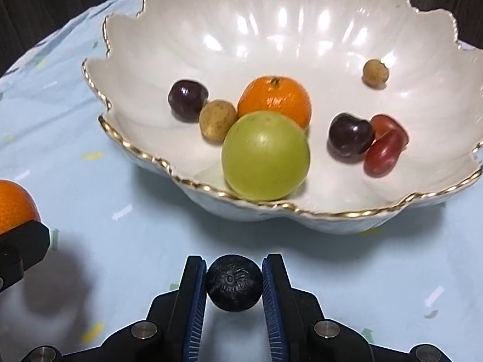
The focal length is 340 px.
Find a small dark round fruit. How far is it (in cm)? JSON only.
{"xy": [233, 282], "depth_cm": 11.3}
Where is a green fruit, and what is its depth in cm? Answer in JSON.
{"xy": [265, 155], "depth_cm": 16.7}
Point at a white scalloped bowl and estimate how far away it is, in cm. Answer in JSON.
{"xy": [299, 18], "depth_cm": 29.7}
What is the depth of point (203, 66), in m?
0.281
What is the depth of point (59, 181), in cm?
21.9
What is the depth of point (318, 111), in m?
0.246
